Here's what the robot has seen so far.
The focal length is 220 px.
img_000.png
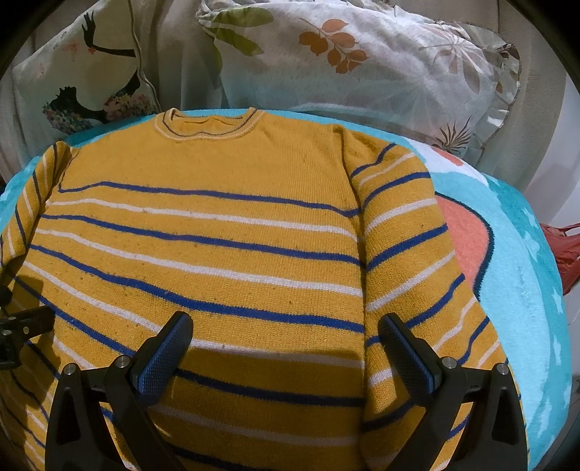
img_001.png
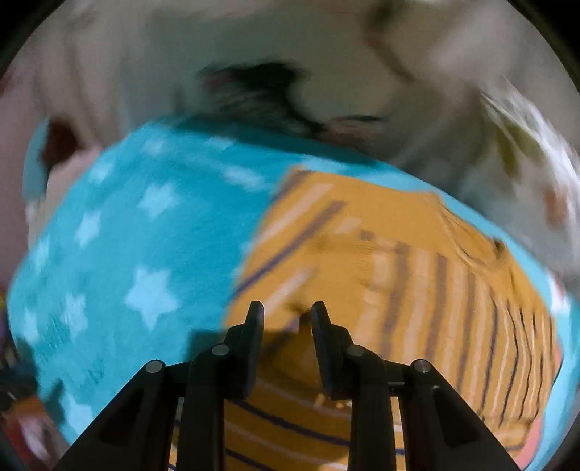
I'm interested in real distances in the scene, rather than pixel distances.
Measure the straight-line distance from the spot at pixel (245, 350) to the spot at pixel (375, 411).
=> 5.3 centimetres
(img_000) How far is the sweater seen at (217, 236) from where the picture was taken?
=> 13.1 centimetres
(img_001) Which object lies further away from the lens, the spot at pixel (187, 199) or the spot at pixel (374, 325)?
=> the spot at pixel (187, 199)
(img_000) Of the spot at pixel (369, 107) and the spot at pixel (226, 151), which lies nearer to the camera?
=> the spot at pixel (226, 151)
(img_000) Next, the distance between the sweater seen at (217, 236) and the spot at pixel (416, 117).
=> 25.6 centimetres
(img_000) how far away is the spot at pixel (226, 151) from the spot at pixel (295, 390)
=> 18.5 centimetres
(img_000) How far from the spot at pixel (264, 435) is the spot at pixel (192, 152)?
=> 21.1 centimetres
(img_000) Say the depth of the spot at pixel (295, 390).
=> 8.8 centimetres
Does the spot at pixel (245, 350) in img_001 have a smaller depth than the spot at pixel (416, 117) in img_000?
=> yes
